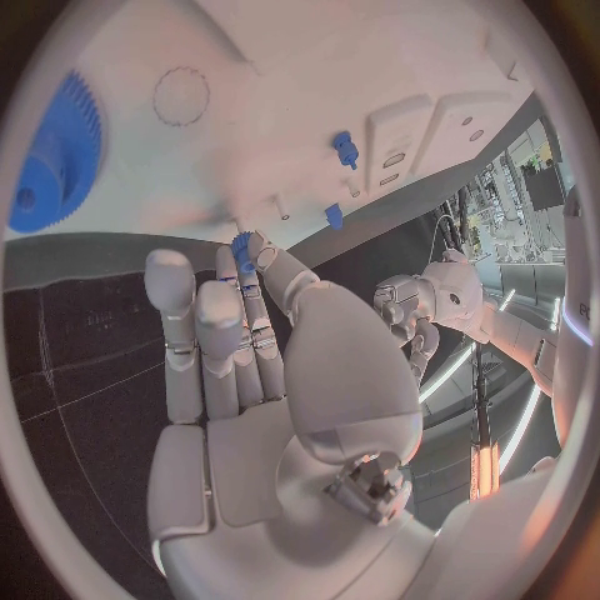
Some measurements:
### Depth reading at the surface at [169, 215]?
It's roughly 9.8 centimeters from the lens.

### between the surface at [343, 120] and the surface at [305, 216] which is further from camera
I think the surface at [305, 216].

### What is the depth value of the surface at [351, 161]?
About 10.0 centimeters.

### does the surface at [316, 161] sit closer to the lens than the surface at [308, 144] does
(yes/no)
No.

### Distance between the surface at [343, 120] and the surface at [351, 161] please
They're about 2.4 centimeters apart.

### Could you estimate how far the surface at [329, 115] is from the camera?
Somewhere near 7.7 centimeters.

